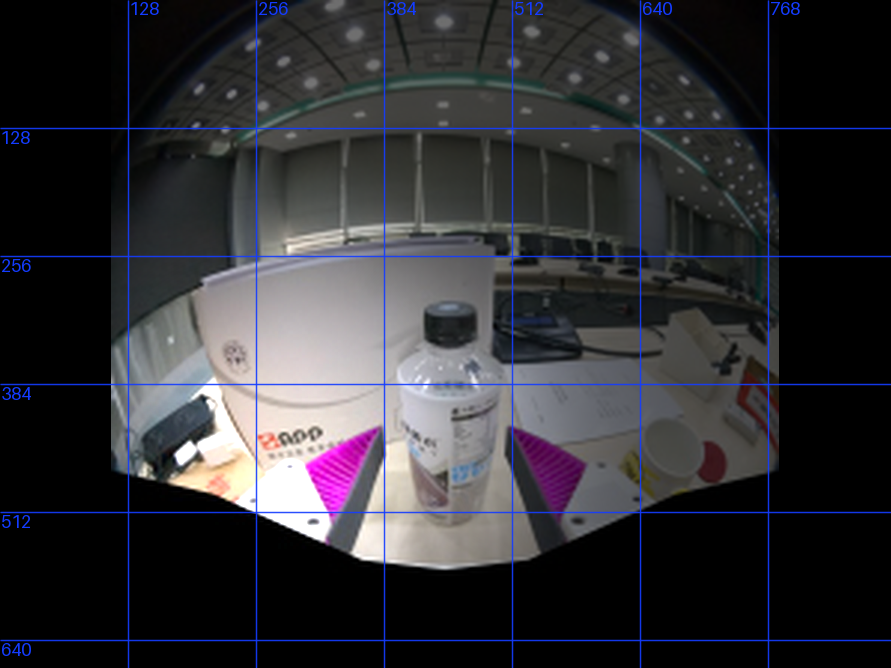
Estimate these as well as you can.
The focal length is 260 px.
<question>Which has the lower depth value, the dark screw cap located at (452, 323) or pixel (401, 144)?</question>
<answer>The dark screw cap located at (452, 323).</answer>
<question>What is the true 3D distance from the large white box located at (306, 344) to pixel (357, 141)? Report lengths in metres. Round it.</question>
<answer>~5.2 meters.</answer>
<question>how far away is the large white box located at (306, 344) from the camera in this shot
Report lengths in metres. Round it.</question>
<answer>~0.2 meters.</answer>
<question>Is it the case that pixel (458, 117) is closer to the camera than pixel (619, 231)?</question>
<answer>Yes.</answer>
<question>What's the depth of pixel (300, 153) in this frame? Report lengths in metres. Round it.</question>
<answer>~3.4 meters.</answer>
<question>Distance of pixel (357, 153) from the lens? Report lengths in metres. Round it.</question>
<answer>~3.7 meters.</answer>
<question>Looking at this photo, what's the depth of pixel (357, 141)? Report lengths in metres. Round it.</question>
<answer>~3.6 meters.</answer>
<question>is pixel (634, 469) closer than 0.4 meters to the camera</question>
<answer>Yes.</answer>
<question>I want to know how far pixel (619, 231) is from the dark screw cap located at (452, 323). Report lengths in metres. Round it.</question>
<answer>~5.1 meters.</answer>
